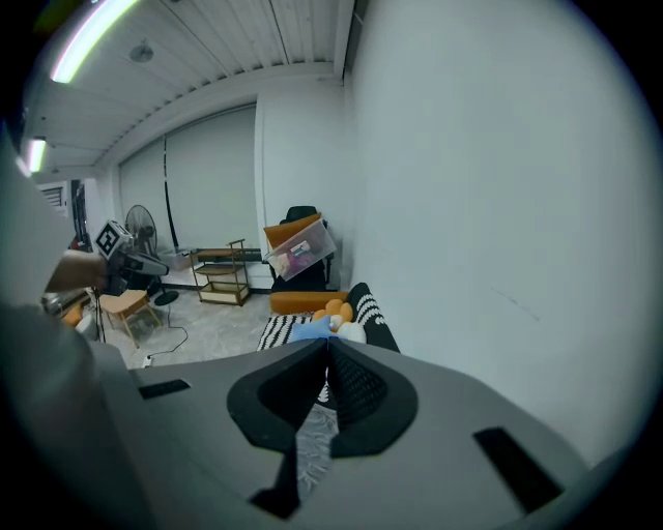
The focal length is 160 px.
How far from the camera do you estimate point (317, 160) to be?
1557mm

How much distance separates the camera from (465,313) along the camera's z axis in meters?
0.256

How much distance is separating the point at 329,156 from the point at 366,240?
1.141 meters

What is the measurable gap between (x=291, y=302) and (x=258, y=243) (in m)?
1.255

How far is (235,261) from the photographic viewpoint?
5.816 ft

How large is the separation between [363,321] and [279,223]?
1493mm

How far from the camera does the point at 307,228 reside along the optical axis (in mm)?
1295

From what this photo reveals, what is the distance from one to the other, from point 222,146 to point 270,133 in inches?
31.06

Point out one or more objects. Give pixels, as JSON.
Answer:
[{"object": "shorts", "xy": [311, 447]}]

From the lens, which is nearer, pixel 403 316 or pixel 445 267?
pixel 445 267

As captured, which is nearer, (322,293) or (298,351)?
(298,351)

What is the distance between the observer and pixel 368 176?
3.221 feet

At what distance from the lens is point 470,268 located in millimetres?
252

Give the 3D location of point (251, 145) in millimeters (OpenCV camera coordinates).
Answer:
(-1021, -1483, 1588)

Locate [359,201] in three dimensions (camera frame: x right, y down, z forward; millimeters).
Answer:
(240, -513, 1263)

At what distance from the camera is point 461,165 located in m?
0.248

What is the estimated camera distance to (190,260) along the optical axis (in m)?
1.836

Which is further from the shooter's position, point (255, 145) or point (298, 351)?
point (255, 145)
